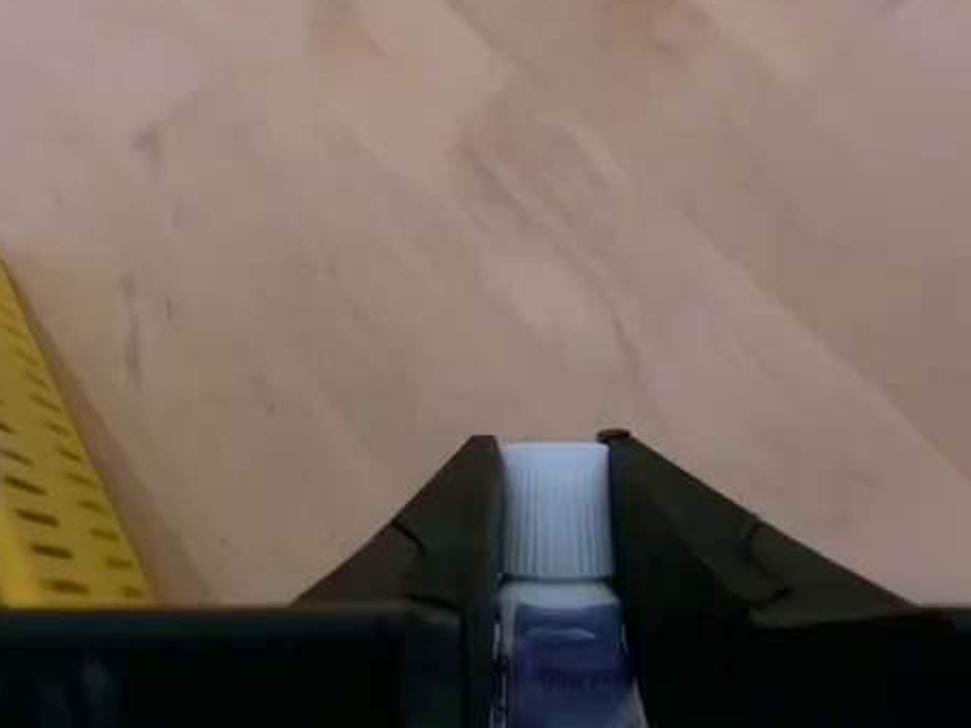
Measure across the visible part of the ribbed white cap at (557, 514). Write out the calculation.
Actual span: about 1.9 cm
Opposite edges: (557, 442), (557, 580)
Span in pixels = 580 - 442 = 138 px
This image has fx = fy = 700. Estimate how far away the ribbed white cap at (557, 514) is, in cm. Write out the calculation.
Distance = focal length * actual span / span in pixels = 700 * 1.9 / 138 = 9.6 cm
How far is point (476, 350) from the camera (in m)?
0.160
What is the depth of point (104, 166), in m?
0.188
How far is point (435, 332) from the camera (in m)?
0.163
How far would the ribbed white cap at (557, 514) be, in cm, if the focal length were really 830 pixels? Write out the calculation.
Distance = focal length * actual span / span in pixels = 830 * 1.9 / 138 = 11.4 cm
